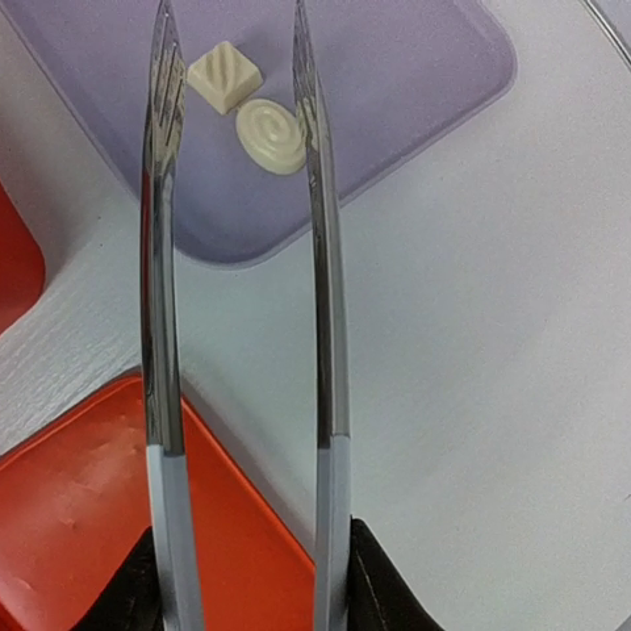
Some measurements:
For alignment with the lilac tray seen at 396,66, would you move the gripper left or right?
Right
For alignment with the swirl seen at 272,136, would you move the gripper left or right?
Right
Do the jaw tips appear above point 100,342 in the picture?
No
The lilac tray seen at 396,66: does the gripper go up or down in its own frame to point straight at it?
Up
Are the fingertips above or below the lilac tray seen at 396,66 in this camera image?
Below
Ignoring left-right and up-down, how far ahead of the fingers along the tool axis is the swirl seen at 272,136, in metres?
0.145 metres
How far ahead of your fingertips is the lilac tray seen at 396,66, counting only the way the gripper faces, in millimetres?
175 millimetres
